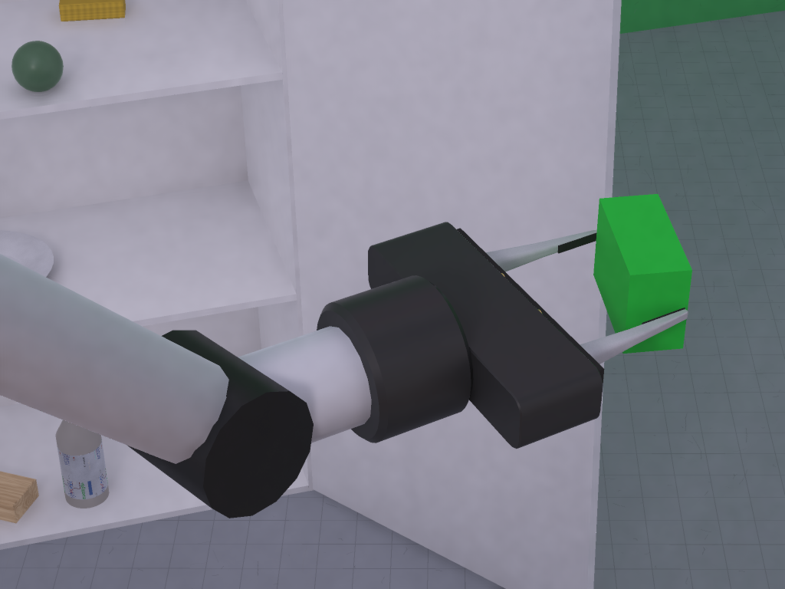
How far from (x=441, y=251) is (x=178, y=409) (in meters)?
0.201

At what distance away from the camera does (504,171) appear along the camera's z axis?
189.7 cm

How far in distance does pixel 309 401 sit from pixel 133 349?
120mm

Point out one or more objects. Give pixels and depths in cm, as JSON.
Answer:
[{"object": "block", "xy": [641, 268], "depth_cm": 88.3}]

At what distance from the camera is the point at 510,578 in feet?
7.190

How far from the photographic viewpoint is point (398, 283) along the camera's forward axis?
861 mm

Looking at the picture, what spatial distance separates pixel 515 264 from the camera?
3.046ft

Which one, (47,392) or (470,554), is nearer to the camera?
(47,392)

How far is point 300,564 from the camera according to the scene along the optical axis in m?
2.259

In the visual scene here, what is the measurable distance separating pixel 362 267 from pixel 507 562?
40.2 cm

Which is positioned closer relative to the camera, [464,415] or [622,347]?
[622,347]

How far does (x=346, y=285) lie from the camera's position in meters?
2.148

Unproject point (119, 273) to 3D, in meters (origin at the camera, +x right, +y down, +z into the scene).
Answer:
(-0.342, -0.026, 2.262)

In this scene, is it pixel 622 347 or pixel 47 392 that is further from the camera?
pixel 622 347

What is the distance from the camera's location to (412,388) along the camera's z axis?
2.733ft

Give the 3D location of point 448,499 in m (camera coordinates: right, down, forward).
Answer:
(0.069, 0.250, 2.202)

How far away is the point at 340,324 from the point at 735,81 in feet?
8.634

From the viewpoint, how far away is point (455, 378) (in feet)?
2.766
